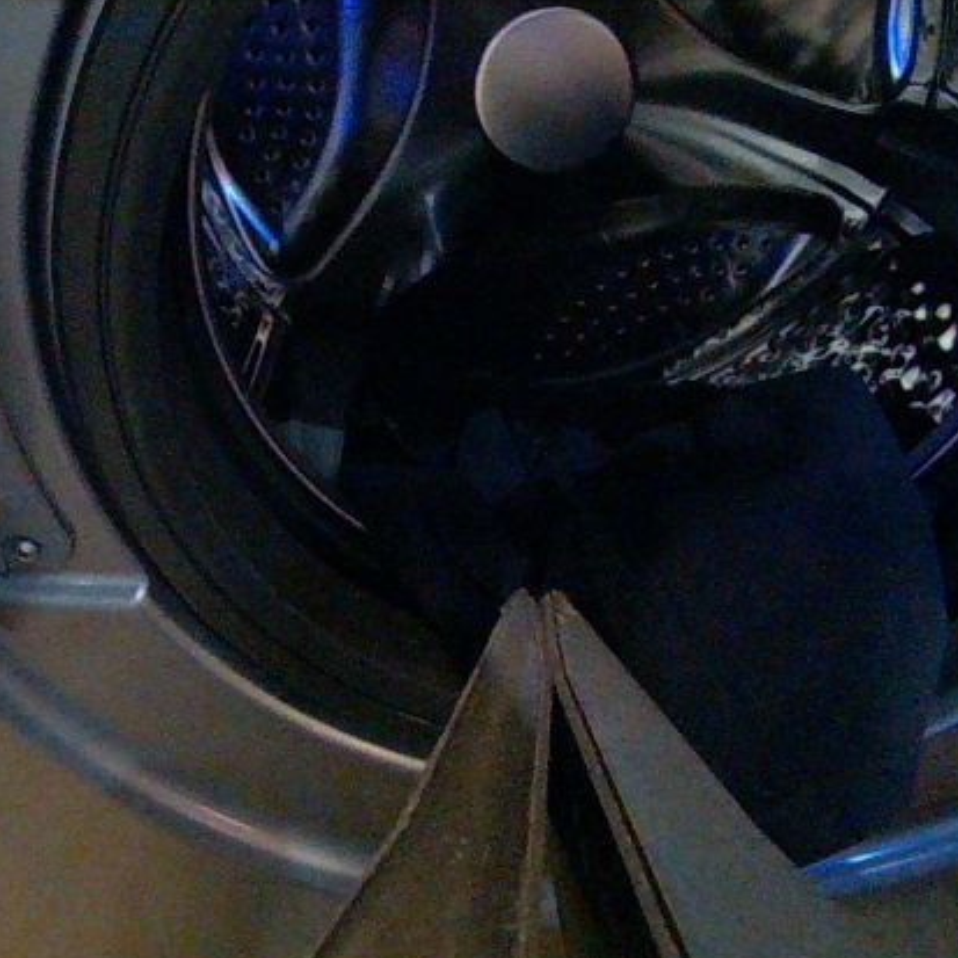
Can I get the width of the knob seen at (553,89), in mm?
107
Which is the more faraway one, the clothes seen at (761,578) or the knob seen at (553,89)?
knob
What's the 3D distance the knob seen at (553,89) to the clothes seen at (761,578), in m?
0.427
